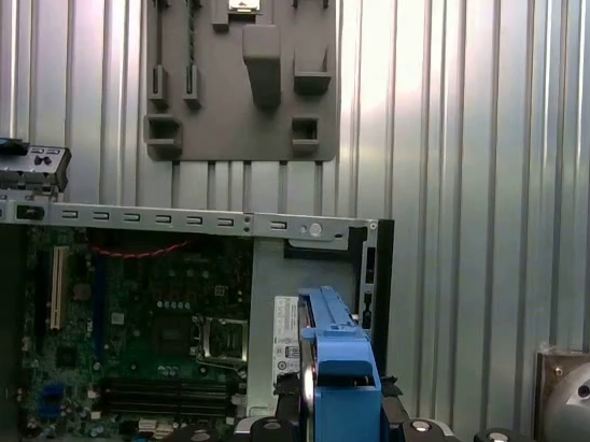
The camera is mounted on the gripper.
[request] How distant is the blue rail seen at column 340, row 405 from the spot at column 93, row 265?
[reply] ~39.5 cm
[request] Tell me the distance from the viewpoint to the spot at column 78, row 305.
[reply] ~45.2 cm
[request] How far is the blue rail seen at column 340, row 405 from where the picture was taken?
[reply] ~13.0 cm
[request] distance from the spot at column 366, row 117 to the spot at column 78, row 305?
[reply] ~37.6 cm
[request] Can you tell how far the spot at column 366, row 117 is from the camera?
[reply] ~48.3 cm
